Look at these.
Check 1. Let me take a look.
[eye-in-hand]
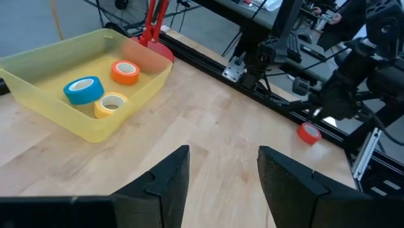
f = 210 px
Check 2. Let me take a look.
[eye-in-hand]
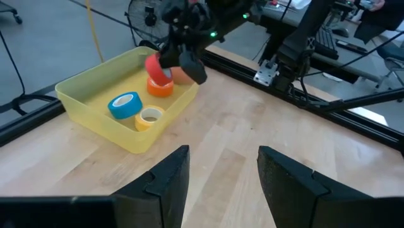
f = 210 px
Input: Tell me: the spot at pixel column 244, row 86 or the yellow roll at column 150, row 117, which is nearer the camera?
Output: The yellow roll at column 150, row 117.
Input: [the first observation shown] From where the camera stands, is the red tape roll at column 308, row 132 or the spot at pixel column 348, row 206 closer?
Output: The spot at pixel column 348, row 206.
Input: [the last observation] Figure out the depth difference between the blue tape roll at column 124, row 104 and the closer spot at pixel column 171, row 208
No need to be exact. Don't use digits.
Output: Twelve inches.
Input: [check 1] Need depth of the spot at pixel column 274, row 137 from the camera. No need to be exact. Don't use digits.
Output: Twenty-one inches.
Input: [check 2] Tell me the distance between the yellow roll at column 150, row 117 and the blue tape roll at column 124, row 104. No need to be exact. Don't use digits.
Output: Two inches.
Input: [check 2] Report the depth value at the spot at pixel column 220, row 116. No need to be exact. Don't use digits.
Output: Nineteen inches.
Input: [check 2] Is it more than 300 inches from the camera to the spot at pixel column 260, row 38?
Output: Nope.
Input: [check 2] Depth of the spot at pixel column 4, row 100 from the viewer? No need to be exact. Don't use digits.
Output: Fifty-seven inches.
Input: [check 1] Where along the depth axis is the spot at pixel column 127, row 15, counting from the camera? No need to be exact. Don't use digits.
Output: Ninety-one inches.
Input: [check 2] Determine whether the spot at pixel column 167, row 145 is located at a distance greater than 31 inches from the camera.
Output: Nope.
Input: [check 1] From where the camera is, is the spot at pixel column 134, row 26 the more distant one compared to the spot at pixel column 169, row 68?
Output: Yep.
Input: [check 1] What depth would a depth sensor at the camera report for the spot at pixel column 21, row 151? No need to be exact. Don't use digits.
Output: Eleven inches.
